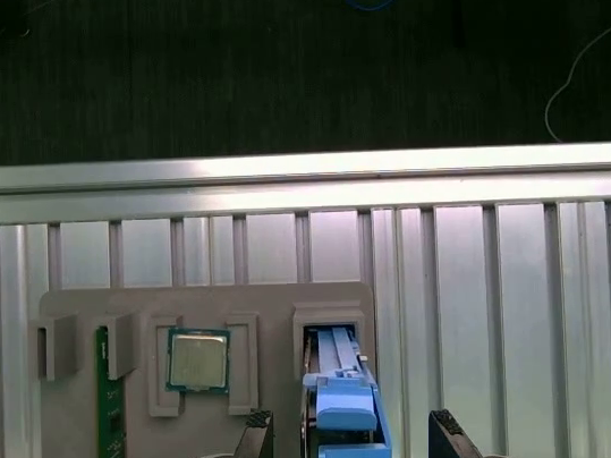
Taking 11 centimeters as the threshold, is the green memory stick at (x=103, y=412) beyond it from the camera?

Yes

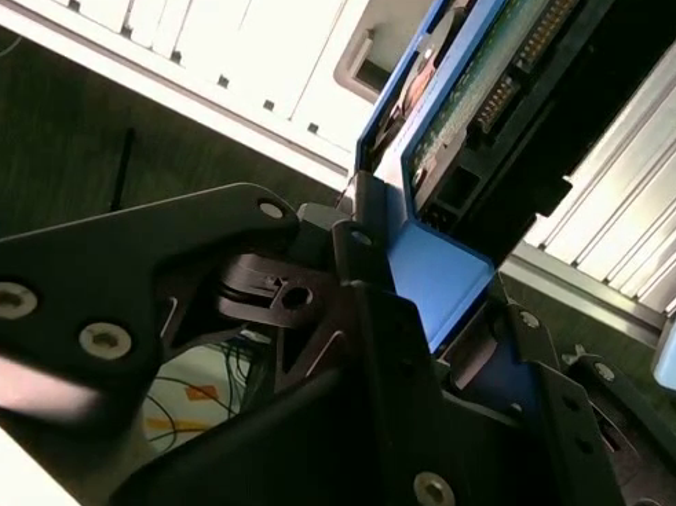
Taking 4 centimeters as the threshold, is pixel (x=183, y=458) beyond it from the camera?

Yes

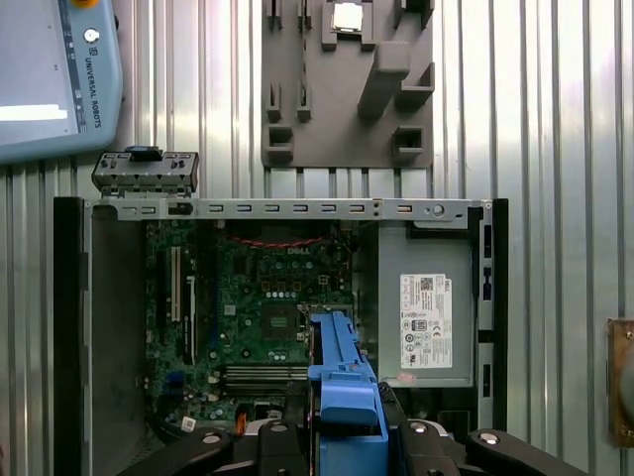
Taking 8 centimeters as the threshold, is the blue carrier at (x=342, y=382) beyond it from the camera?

Yes

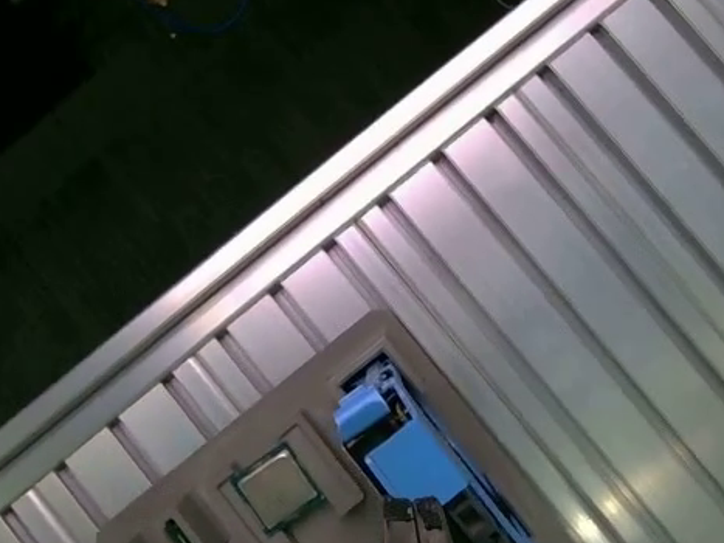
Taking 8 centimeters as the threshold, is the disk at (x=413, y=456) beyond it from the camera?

Yes

